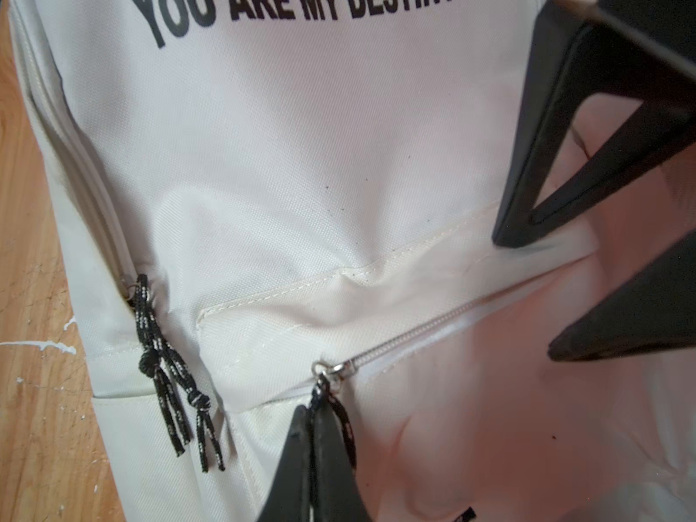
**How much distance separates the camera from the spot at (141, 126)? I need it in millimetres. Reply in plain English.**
The spot at (141, 126) appears at a camera distance of 113 millimetres.

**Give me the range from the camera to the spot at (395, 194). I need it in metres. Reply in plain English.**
Seen from the camera, the spot at (395, 194) lies at a depth of 0.124 metres.

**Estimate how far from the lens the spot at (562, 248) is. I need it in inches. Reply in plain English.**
The range from the camera to the spot at (562, 248) is 5.6 inches.

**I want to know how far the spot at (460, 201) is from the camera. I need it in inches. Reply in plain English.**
The z-distance from the camera to the spot at (460, 201) is 5.2 inches.

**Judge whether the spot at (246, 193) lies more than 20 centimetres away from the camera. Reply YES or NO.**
NO

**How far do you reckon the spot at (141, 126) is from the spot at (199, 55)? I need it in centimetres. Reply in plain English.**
The real-world distance between the spot at (141, 126) and the spot at (199, 55) is approximately 3.8 centimetres.

